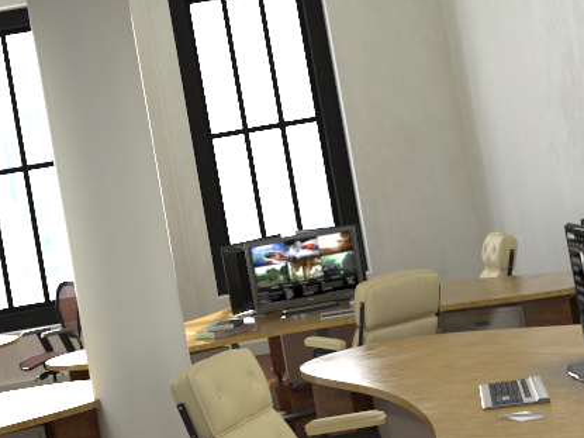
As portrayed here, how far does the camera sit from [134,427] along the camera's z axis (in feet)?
20.1

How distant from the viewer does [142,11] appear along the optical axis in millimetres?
12472

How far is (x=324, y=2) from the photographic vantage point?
13.0m

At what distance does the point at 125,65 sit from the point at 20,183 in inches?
529

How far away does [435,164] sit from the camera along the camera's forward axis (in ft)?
43.1

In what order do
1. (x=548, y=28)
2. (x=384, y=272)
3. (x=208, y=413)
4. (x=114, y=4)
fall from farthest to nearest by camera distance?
1. (x=384, y=272)
2. (x=548, y=28)
3. (x=114, y=4)
4. (x=208, y=413)

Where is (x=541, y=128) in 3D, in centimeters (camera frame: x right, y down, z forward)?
(206, -76, 1091)

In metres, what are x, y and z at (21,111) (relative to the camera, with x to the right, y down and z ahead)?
(-4.24, -1.68, 19.25)

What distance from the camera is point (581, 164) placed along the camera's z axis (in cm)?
1016

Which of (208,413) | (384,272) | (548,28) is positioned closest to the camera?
(208,413)

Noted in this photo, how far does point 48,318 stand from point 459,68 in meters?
4.89

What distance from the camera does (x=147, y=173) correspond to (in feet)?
20.4

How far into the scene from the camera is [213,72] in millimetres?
20629

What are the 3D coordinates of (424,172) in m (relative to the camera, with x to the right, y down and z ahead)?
(1.32, -0.48, 13.12)

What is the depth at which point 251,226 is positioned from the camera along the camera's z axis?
20.8 m

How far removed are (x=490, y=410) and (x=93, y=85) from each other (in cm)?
264

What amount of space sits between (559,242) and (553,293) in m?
3.11

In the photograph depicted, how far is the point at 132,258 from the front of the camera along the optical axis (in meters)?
6.12

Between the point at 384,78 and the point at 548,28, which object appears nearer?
the point at 548,28

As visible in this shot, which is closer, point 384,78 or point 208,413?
point 208,413

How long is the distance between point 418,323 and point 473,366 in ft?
7.33

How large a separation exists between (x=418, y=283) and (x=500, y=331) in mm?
1223

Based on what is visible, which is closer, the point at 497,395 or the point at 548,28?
the point at 497,395
